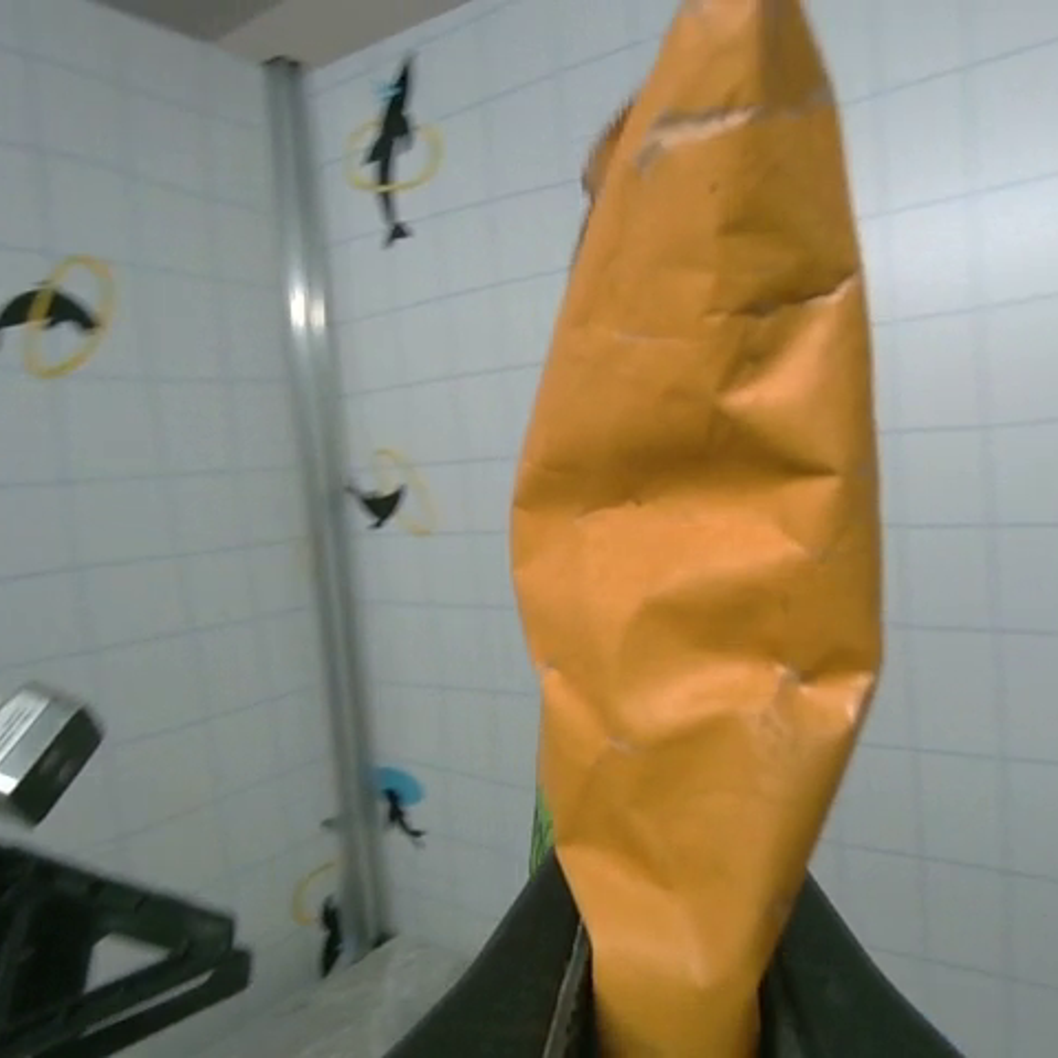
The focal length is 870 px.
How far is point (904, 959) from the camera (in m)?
0.66
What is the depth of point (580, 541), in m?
0.07
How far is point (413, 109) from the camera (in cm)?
83.1
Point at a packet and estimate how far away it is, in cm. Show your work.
Location: (699, 552)
Edge pixels: (511, 533), (877, 525)
Size in the image = √((877 − 511)² + (533 − 525)²) = 366 px
Real size ≈ 2.9 cm
Depth = focal length × real size / size in the image = 870 × 2.9 / 366 = 6.9 cm
